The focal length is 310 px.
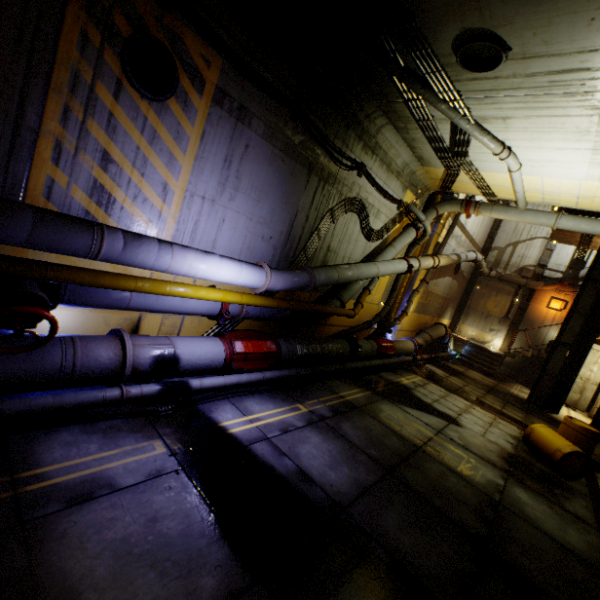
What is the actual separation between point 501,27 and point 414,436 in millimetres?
7489

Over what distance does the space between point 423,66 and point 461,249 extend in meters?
14.8

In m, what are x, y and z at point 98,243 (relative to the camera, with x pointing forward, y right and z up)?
(3.92, -2.52, 0.70)

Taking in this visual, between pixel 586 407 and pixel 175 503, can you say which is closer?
pixel 175 503

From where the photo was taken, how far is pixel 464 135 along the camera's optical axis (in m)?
7.72

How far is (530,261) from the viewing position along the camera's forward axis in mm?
20238

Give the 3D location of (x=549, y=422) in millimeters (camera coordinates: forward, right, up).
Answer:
(12132, 9741, -4761)

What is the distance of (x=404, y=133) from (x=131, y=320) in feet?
28.5

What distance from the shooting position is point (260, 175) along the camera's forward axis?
6711 millimetres

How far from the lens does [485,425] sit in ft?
30.2

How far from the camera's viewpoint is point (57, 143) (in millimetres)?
4228

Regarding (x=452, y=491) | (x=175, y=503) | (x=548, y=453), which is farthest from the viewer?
(x=548, y=453)

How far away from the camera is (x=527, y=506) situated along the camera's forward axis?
5674mm

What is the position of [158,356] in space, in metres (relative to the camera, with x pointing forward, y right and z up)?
(5.08, -2.30, -0.91)

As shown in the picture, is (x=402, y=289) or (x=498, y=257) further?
(x=498, y=257)

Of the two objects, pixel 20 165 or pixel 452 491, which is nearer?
pixel 20 165

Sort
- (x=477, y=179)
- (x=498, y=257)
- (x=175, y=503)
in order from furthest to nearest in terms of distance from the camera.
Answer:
(x=498, y=257)
(x=477, y=179)
(x=175, y=503)

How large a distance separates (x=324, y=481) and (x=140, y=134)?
19.5ft

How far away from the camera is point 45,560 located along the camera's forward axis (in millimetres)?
2500

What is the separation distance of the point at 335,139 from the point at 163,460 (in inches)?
305

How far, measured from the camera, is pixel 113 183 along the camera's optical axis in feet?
15.9

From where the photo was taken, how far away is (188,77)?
506 centimetres

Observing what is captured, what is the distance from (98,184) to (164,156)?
1130 mm
